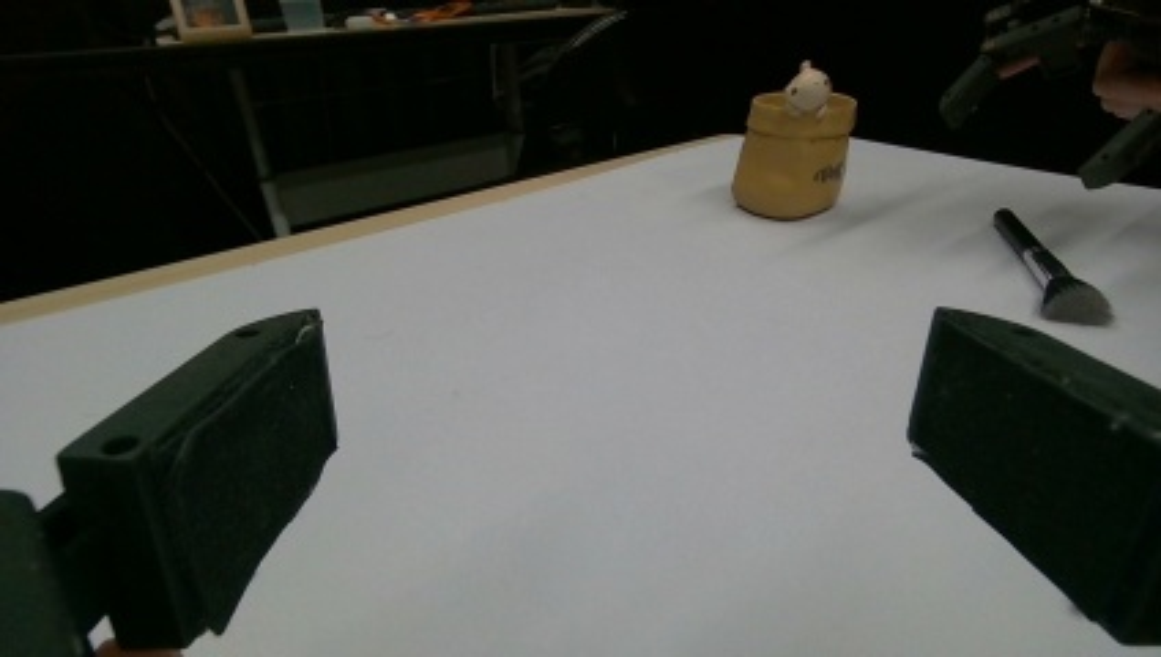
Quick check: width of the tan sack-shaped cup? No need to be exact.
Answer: 7 cm
